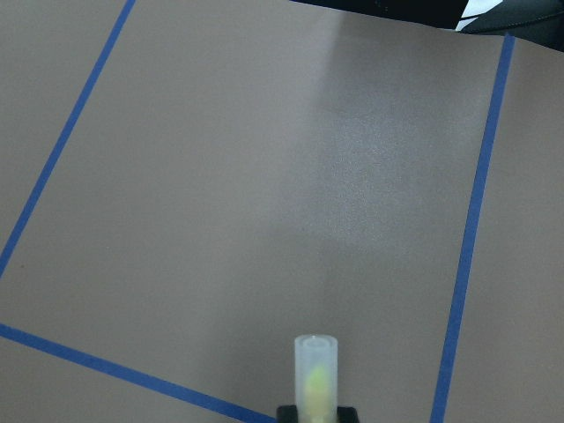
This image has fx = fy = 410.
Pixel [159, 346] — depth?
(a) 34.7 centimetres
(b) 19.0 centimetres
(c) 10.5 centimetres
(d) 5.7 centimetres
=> a
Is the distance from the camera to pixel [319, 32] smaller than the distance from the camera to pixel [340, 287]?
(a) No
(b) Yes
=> a
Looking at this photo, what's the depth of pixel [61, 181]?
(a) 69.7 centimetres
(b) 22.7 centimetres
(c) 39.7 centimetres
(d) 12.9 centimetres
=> c
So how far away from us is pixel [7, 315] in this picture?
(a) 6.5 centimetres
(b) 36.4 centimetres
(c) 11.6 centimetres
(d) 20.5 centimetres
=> b
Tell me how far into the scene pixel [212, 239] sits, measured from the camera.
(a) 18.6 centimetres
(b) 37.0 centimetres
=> b
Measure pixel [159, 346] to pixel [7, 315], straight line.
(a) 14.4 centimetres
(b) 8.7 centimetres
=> a
